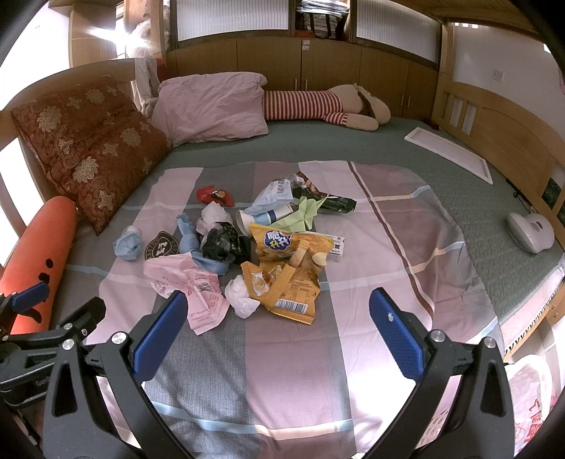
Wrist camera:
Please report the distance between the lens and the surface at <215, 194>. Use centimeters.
43.5cm
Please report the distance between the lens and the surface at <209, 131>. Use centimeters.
72.5cm
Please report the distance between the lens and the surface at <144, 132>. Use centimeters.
54.2cm
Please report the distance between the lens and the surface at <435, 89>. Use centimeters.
106.1cm
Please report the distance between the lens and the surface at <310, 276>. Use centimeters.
27.7cm
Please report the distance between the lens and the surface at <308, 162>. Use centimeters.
61.1cm
